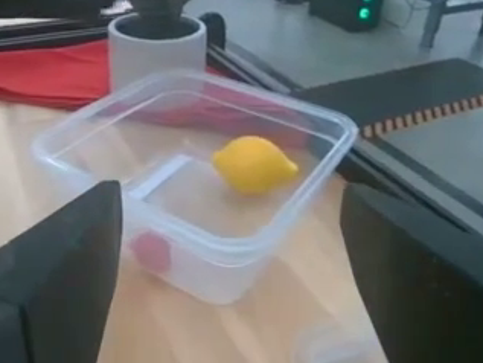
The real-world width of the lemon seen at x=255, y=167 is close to 4.4 centimetres.
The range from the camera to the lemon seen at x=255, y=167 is 35.9 centimetres.
